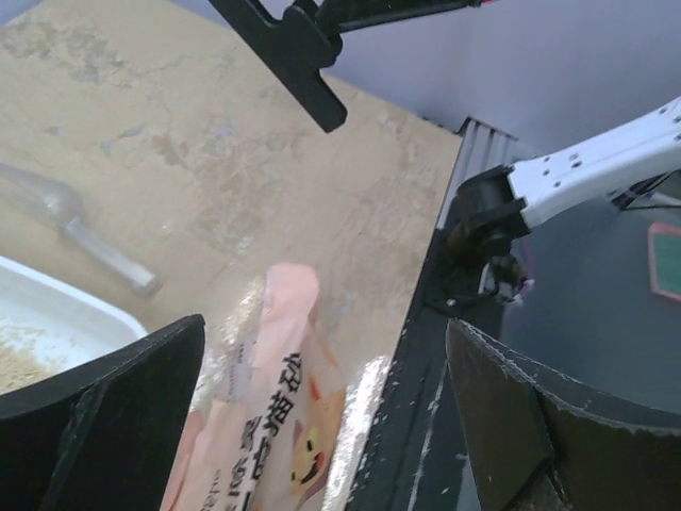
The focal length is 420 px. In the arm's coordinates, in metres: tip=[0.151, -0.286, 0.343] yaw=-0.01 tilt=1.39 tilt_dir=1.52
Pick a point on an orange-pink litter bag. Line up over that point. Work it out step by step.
Orange-pink litter bag: at (259, 439)
Going straight down, the gripper lands at: (282, 416)
Offset right in the picture ~ -0.015 m
Offset up in the picture ~ -0.017 m
Picture right, in the arm's axes = (cos(yaw), sin(yaw)) = (cos(-0.01), sin(-0.01)) = (1.000, -0.010)
Picture up, in the arm's axes = (-sin(yaw), cos(yaw)) = (0.010, 1.000)
Move = offset right * picture right + offset up * picture up = -0.015 * (1.000, -0.010) + (-0.017) * (0.010, 1.000) = (-0.015, -0.017) m
Target = tip + move = (0.151, -0.286) + (-0.015, -0.017) = (0.136, -0.303) m
Distance to move = sqrt((-0.015)**2 + (-0.017)**2) = 0.023 m
Already lined up (within 0.02 m)? 0.023 >= 0.02, so no
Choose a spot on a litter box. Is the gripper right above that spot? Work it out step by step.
Litter box: at (55, 324)
Going straight down, the gripper lands at: (282, 416)
Offset right in the picture ~ -0.228 m
Offset up in the picture ~ 0.107 m
Picture right, in the arm's axes = (cos(yaw), sin(yaw)) = (cos(-0.01), sin(-0.01)) = (1.000, -0.010)
Picture up, in the arm's axes = (-sin(yaw), cos(yaw)) = (0.010, 1.000)
Move = offset right * picture right + offset up * picture up = -0.228 * (1.000, -0.010) + 0.107 * (0.010, 1.000) = (-0.227, 0.109) m
Target = tip + move = (0.151, -0.286) + (-0.227, 0.109) = (-0.076, -0.177) m
Distance to move = sqrt((-0.227)**2 + 0.109**2) = 0.252 m
Lined up (within 0.02 m)? 0.252 >= 0.02, so no
